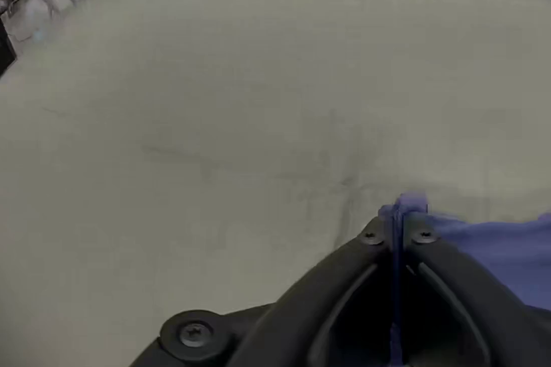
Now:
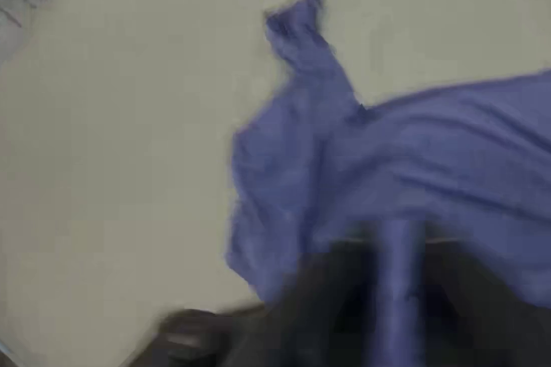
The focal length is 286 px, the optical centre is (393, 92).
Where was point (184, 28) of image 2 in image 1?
[223, 133]
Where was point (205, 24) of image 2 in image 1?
[255, 135]
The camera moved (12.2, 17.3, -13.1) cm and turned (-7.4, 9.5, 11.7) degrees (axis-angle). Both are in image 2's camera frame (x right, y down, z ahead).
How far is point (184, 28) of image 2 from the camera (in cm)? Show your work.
In image 1: (223, 133)
Lens distortion: too large to triangulate
Depth ≈ 41.5 cm
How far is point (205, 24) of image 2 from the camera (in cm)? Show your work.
In image 1: (255, 135)
Lens distortion: too large to triangulate
Depth ≈ 43.1 cm
